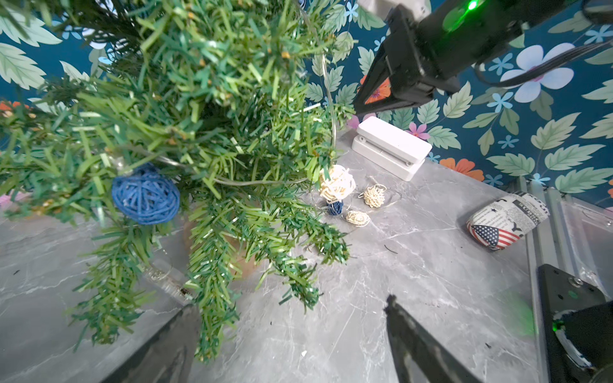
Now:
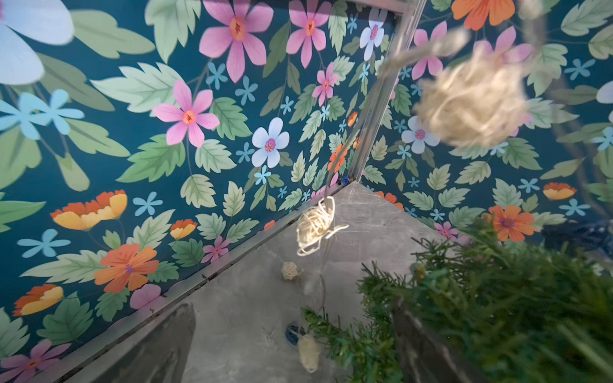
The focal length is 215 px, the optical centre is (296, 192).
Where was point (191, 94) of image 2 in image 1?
out of view
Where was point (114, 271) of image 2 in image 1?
out of view
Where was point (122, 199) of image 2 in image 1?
out of view
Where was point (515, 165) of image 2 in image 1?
[370, 24]
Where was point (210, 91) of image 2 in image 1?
out of view
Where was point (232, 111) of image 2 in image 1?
out of view
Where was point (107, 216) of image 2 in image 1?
out of view
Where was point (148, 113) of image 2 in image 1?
out of view
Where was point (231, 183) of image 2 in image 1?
[67, 63]
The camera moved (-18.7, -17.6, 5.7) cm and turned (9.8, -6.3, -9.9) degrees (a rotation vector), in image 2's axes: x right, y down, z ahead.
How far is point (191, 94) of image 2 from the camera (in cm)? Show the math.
Match in image 1: out of view, so can't triangulate
Depth: about 25.4 cm
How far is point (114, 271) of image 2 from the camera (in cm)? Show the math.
Match in image 1: out of view, so can't triangulate
Depth: about 29.1 cm
